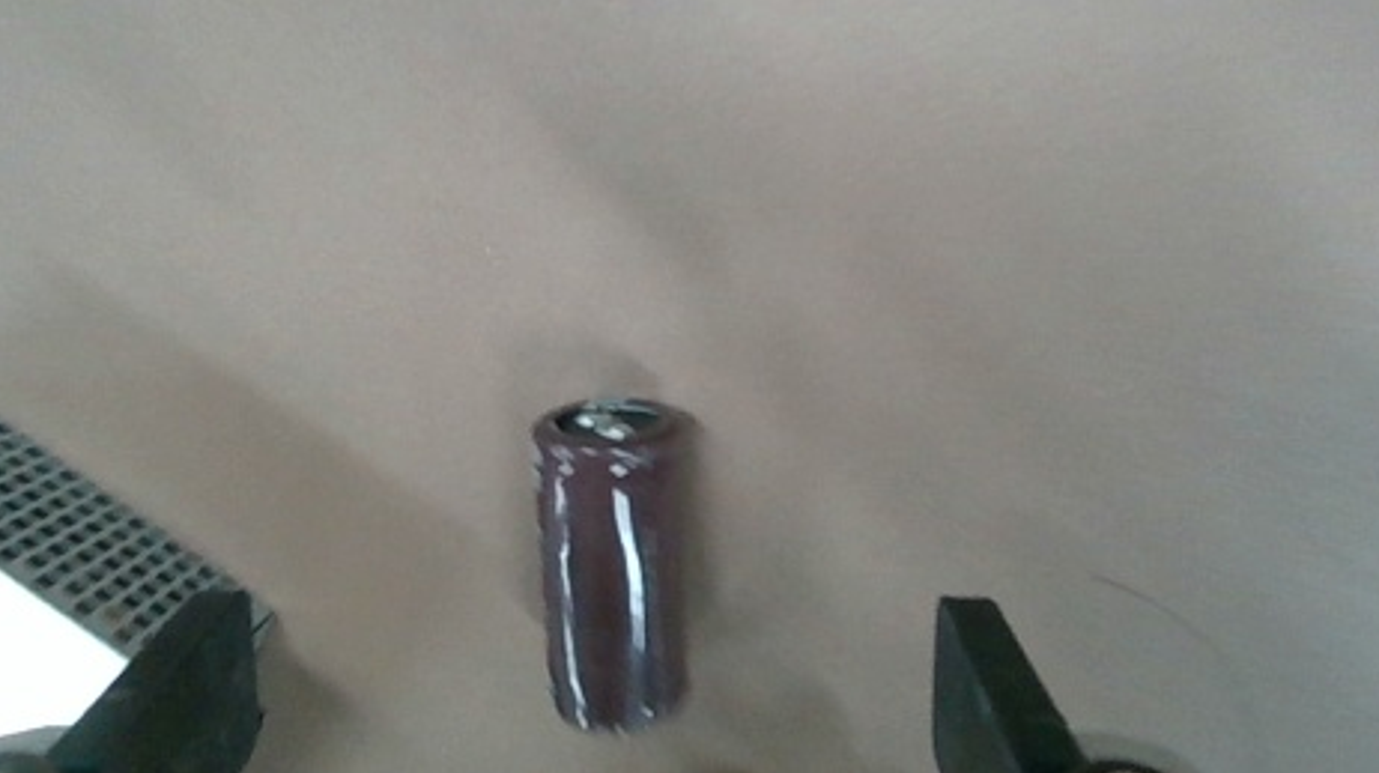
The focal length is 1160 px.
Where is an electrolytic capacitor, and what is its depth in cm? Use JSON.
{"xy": [607, 565], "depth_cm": 22.9}
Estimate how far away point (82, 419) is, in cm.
27.7
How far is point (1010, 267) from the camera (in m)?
0.23
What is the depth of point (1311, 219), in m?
0.21
